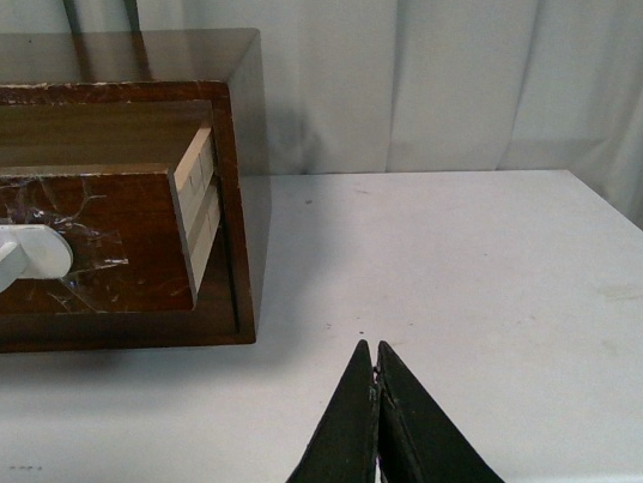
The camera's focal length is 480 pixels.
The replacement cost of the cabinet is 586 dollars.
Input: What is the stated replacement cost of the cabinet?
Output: 586 dollars.
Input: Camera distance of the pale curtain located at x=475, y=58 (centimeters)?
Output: 58.2 cm
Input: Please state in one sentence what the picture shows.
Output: The picture shows a dark brown wooden cabinet with a partly open drawer on a white tabletop, with a pale curtain behind it and dark gripper fingers at the bottom edge.
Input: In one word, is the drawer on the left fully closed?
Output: Open.
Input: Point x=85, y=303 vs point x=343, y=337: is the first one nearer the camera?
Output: Yes
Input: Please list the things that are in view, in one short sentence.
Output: A wooden cabinet with a drawer and a white handle, a white table, a pale curtain and dark gripper fingers are in view.
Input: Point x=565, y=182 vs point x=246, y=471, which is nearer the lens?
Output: Point x=246, y=471
